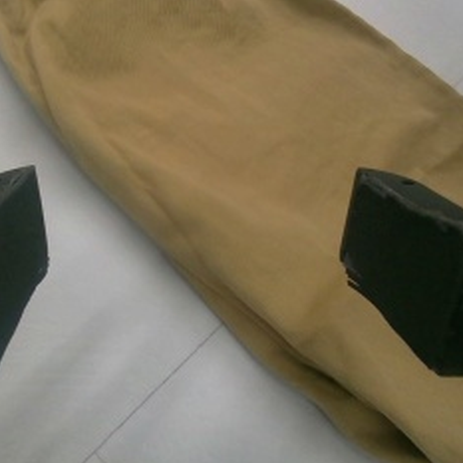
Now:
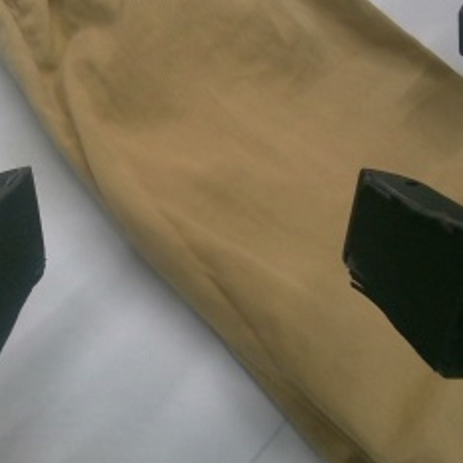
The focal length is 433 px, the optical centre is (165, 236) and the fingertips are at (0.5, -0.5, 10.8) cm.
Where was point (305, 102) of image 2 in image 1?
[245, 61]
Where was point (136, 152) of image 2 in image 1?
[89, 95]
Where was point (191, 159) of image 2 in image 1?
[138, 102]
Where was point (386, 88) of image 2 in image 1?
[322, 51]
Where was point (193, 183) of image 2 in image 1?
[138, 120]
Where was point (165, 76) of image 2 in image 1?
[117, 35]
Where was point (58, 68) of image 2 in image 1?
[27, 31]
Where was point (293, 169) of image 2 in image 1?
[230, 113]
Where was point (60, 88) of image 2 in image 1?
[28, 46]
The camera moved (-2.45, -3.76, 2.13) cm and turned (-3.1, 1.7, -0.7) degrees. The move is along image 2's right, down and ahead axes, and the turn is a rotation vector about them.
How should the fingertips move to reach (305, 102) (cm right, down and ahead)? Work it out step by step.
Same point in image 1: (245, 61)
Lens distortion: small
Without the rotation = (245, 61) rotated by (3.1, -1.7, 0.7) degrees = (236, 35)
Shift in x = 236 − 305 = -69 px
Pixels from centre = 236 − 165 = 71 px
Depth = (focal length × move right − pixels from centre × move ahead) / shift = (433 × (-2.45) − 71 × 2.13) / (-69) = (-1060.85 − 151.23) / (-69) = -1212.08 / (-69) = 17.6 cm
Right of the camera = (x − centre x) × depth / focal length = (305 − 165) × 17.6 / 433 = 5.7 cm
Down from the camera = (y − centre y) × depth / focal length = (102 − 236) × 17.6 / 433 = -5.4 cm
Offset = (right, down, depth) − fingertips = (5.7, -5.4, 17.6) − (0.5, -0.5, 10.8) = (5.2, -4.9, 6.8) cm
If I closed now, would that point be between the fingertips? no
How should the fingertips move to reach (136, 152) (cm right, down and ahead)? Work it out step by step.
Same point in image 1: (89, 95)
Lens distortion: small
Without the rotation = (89, 95) rotated by (3.1, -1.7, 0.7) degrees = (76, 67)
Shift in y = 67 − 152 = -85 px
Pixels from centre = 67 − 236 = -169 px
Depth = (focal length × move down − pixels from centre × move ahead) / shift = (433 × (-3.76) − (-169) × 2.13) / (-85) = (-1628.08 − (-359.97)) / (-85) = -1268.11 / (-85) = 14.9 cm
Right of the camera = (x − centre x) × depth / focal length = (136 − 165) × 14.9 / 433 = -1.0 cm
Down from the camera = (y − centre y) × depth / focal length = (152 − 236) × 14.9 / 433 = -2.9 cm
Offset = (right, down, depth) − fingertips = (-1.0, -2.9, 14.9) − (0.5, -0.5, 10.8) = (-1.5, -2.4, 4.1) cm
If I closed now, would that point be between the fingertips? no
